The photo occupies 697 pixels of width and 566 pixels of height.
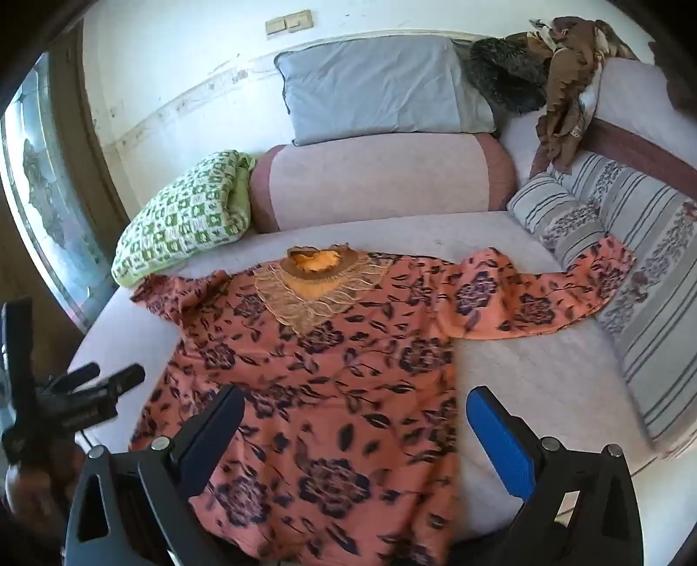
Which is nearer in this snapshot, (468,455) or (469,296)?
(468,455)

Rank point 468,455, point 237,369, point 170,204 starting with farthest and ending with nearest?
point 170,204 → point 237,369 → point 468,455

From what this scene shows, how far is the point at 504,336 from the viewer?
351 millimetres

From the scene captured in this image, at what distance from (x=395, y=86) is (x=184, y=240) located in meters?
0.75

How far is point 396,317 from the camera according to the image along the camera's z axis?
0.40 meters

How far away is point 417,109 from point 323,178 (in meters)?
0.36

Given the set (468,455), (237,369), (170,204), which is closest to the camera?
(468,455)

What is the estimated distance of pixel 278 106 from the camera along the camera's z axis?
73.9cm

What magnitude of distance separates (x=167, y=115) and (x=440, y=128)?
1.10 metres

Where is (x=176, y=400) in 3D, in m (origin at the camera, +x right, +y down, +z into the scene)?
(-0.254, 0.142, 0.315)

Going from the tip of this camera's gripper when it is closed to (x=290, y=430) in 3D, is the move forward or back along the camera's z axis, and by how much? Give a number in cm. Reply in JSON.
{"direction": "forward", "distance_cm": 14.6}

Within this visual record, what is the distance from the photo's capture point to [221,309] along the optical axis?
1.549 ft

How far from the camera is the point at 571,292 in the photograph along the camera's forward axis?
1.178 ft

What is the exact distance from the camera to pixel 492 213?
63.7 cm

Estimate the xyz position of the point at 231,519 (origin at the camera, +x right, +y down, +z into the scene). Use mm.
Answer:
(-129, 236, 200)

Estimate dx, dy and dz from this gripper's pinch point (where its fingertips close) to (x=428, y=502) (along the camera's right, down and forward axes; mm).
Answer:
(79, 166, 80)

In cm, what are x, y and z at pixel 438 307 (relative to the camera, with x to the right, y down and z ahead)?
(13.5, 0.7, 39.6)

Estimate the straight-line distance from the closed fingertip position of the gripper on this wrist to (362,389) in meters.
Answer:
0.19

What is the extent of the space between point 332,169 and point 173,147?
0.83m

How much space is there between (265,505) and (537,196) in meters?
0.82

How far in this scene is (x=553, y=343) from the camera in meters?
0.34

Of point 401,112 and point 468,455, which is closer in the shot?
point 468,455

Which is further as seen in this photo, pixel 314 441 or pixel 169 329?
pixel 169 329

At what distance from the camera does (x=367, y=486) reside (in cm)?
22.9

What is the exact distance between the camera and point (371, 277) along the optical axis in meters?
0.48

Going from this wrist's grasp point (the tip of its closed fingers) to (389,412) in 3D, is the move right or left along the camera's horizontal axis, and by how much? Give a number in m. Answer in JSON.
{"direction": "right", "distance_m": 0.044}

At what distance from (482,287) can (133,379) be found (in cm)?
46.6
